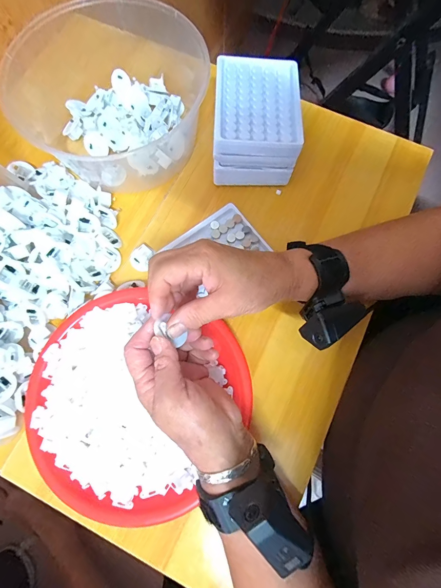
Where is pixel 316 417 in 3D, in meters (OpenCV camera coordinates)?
(0.106, 0.136, 0.330)

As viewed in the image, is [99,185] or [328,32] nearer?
[99,185]

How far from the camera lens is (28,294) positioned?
0.333m

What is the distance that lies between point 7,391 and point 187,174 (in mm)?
330

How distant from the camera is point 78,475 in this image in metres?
0.302

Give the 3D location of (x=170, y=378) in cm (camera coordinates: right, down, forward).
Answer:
(-4.0, 6.7, 23.6)

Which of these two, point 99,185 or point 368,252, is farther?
point 99,185

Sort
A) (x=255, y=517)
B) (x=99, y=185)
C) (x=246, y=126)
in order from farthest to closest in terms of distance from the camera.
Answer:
(x=99, y=185) > (x=246, y=126) > (x=255, y=517)

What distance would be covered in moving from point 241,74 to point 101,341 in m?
0.353

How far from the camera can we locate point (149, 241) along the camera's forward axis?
0.383 metres

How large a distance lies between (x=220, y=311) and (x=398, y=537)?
19.6 centimetres

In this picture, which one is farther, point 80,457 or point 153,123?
point 153,123

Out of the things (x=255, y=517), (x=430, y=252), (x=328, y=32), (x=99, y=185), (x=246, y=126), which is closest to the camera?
(x=255, y=517)

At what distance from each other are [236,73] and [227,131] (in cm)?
8.8

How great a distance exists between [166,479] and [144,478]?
0.89 inches

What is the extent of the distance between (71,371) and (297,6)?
1.346m

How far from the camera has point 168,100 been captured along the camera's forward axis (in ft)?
1.357

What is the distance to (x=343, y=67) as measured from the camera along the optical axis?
1.158 m

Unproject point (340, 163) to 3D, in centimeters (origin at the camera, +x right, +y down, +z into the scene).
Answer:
(16.4, -17.8, 41.0)

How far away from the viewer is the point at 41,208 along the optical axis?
356mm

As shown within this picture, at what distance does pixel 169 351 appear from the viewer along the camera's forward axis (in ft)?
0.826

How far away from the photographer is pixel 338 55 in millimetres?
1123

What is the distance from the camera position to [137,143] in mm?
395
